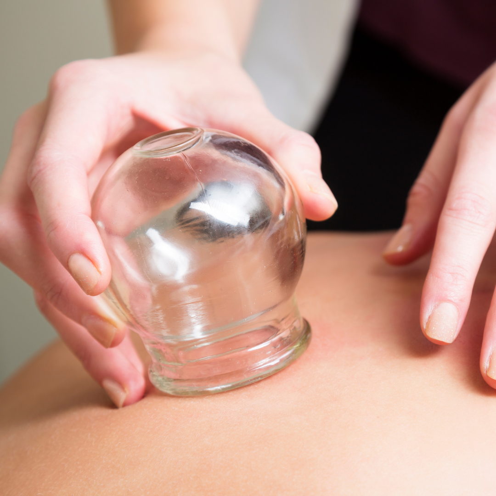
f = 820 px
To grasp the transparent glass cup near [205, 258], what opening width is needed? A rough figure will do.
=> 6 centimeters
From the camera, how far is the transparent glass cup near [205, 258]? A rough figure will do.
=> 24 centimeters
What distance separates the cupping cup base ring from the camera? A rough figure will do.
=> 26 centimeters
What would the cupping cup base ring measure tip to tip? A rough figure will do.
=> 5 centimeters
